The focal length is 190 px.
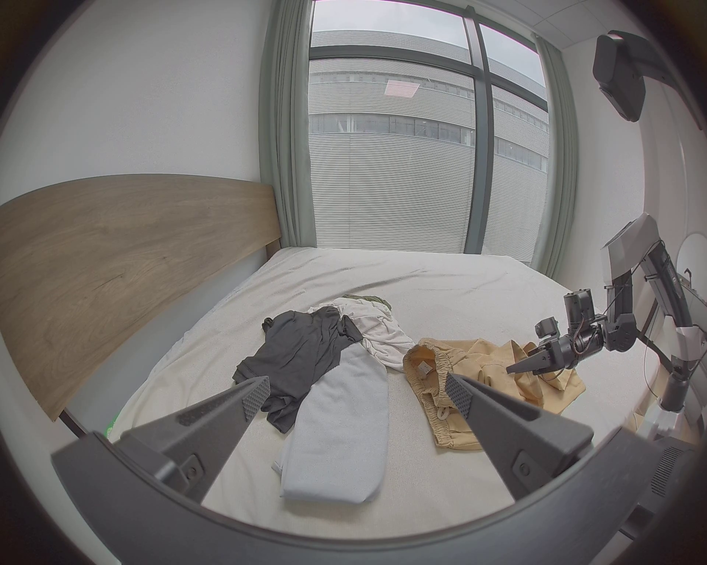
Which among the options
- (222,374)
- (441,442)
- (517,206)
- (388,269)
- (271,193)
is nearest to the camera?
(441,442)

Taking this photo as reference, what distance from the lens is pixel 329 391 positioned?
0.336m

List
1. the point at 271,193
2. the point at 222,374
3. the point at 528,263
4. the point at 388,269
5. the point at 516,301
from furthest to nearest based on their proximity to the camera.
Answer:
1. the point at 528,263
2. the point at 271,193
3. the point at 388,269
4. the point at 516,301
5. the point at 222,374

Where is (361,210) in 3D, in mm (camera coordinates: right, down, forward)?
(68, -570, 1463)

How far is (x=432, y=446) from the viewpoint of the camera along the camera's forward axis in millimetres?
247

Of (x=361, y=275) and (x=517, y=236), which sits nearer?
(x=361, y=275)

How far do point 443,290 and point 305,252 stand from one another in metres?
0.913

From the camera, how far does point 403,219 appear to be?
1.496 metres

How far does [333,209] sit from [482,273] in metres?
1.148

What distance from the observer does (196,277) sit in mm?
554

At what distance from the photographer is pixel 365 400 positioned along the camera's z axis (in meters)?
0.332

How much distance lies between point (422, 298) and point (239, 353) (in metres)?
0.644

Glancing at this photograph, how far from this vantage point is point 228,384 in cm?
33.5

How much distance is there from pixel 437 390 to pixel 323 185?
1.479 metres

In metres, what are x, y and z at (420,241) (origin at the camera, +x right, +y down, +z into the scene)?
(0.577, -0.356, 1.564)

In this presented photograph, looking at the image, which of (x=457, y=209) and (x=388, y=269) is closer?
(x=388, y=269)

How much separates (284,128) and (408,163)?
94.2 cm

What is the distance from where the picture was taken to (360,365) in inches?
16.08

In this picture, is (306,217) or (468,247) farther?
(468,247)

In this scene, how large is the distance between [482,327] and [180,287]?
0.983m

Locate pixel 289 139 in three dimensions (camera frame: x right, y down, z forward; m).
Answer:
(-0.422, -0.954, 1.058)

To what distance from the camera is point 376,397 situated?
341 mm

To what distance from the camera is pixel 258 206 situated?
1.025m
